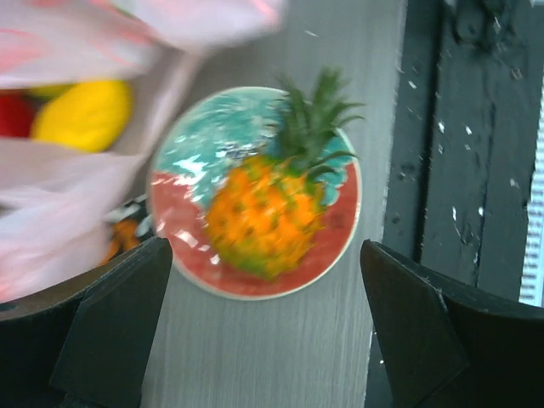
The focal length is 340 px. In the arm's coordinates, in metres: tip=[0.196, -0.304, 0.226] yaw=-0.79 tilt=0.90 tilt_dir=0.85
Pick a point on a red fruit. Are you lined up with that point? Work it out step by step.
Red fruit: pixel (12, 116)
Going straight down, the gripper lands at: (280, 232)
Error right in the image ~ -0.277 m
Error up in the image ~ 0.115 m
Image right, in the arm's axes = (cos(yaw), sin(yaw)) = (cos(-0.79), sin(-0.79)) = (0.704, -0.710)
Image up, in the arm's axes = (-sin(yaw), cos(yaw)) = (0.710, 0.704)
Move = error right * image right + error up * image up = -0.277 * (0.704, -0.710) + 0.115 * (0.710, 0.704) = (-0.113, 0.278) m
New position = tip + move = (0.196, -0.304) + (-0.113, 0.278) = (0.083, -0.026) m
Distance to move = sqrt((-0.113)**2 + 0.278**2) = 0.300 m
Lined up (within 0.02 m)? 0.300 >= 0.02, so no
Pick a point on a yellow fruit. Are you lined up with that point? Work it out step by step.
Yellow fruit: pixel (84, 116)
Going straight down, the gripper lands at: (280, 232)
Error right in the image ~ -0.203 m
Error up in the image ~ 0.114 m
Image right, in the arm's axes = (cos(yaw), sin(yaw)) = (cos(-0.79), sin(-0.79)) = (0.704, -0.710)
Image up, in the arm's axes = (-sin(yaw), cos(yaw)) = (0.710, 0.704)
Move = error right * image right + error up * image up = -0.203 * (0.704, -0.710) + 0.114 * (0.710, 0.704) = (-0.062, 0.224) m
New position = tip + move = (0.196, -0.304) + (-0.062, 0.224) = (0.134, -0.080) m
Distance to move = sqrt((-0.062)**2 + 0.224**2) = 0.232 m
Lined up (within 0.02 m)? 0.232 >= 0.02, so no
